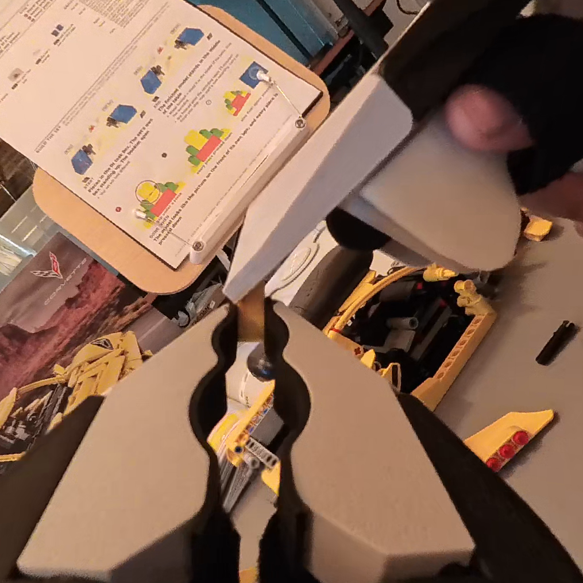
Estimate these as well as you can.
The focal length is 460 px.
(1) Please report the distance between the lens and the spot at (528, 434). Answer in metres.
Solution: 0.199
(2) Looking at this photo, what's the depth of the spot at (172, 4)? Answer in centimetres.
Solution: 63.4
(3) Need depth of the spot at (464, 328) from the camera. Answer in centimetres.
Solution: 28.9
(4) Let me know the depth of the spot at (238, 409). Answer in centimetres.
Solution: 40.2
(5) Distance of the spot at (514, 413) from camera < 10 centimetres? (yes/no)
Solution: no
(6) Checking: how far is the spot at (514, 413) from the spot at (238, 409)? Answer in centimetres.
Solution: 24.6
